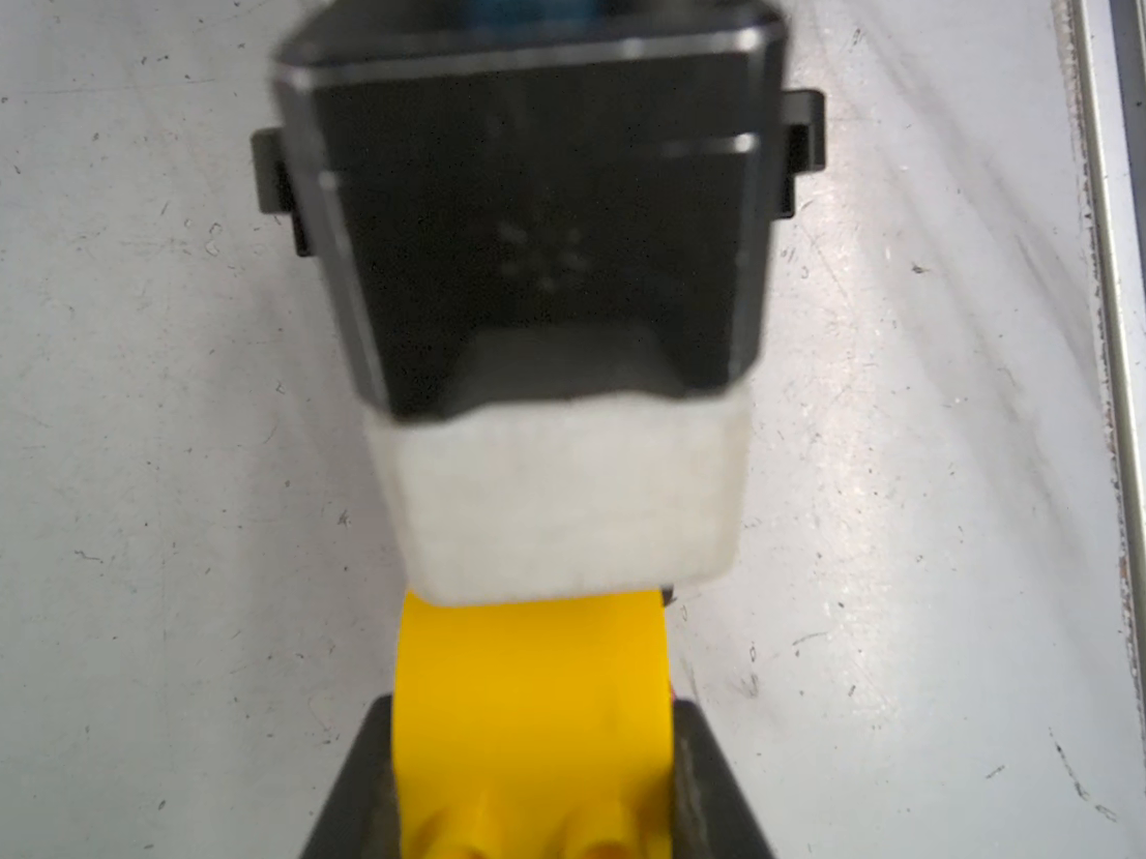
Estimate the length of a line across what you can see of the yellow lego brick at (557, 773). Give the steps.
Physical size ~ 3.1 cm
Edges: (394, 773), (670, 773)
Size in pixels = 670 - 394 = 276 px
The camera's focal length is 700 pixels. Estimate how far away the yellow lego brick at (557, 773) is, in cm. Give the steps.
Distance = focal length * physical size / size in pixels = 700 * 3.1 / 276 = 7.9 cm
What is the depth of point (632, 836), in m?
0.08
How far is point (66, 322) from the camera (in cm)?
19.4
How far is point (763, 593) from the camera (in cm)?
19.2
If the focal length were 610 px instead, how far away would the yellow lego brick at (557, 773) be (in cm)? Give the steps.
Distance = focal length * physical size / size in pixels = 610 * 3.1 / 276 = 6.9 cm
